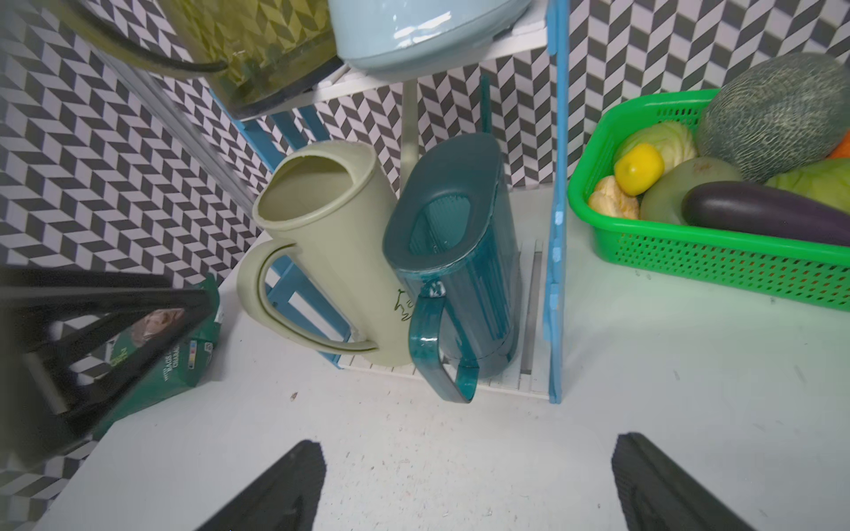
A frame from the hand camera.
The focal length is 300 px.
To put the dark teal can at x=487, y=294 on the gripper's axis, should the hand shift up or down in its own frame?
down

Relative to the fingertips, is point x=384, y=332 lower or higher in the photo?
higher

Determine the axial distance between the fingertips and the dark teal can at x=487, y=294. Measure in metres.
approximately 0.148 metres

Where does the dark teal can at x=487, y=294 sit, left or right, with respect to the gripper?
right

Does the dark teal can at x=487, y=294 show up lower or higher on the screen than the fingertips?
higher

